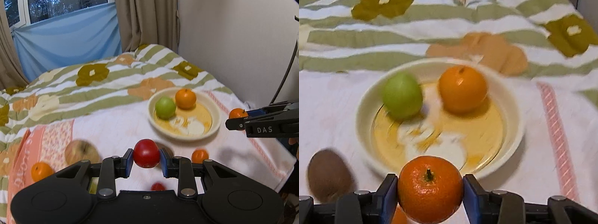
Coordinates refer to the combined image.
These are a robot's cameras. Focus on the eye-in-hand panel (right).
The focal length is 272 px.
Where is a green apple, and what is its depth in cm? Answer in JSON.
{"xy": [402, 96], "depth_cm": 31.3}
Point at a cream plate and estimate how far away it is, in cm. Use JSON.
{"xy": [511, 125], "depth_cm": 30.7}
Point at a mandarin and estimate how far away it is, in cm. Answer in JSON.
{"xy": [430, 195], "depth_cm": 12.1}
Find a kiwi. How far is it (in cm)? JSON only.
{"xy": [330, 174], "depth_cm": 25.8}
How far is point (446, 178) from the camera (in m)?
0.127
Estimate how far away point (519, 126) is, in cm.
28.7
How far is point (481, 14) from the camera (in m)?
0.830
